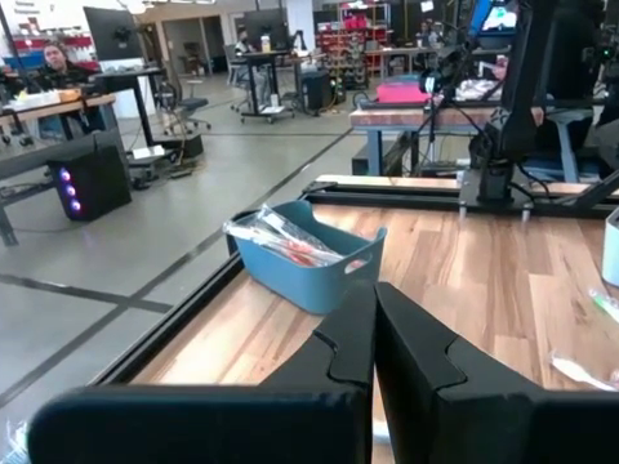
For this image, determine the depth of the point at [321, 101].
=> 5.8 m
For this image, determine the depth of the point at [183, 294].
=> 2.2 m
For this image, determine the depth of the point at [304, 88].
=> 5.7 m
For this image, determine the depth of the point at [252, 87].
=> 5.6 m
For this image, determine the depth of the point at [524, 81].
=> 0.6 m
For this image, determine the depth of the point at [218, 241].
=> 2.8 m
Guess how far the point at [172, 39] is from the lens.
=> 5.4 m
Straight-line distance, the point at [321, 101] to the point at [172, 39]?
=> 2.0 m
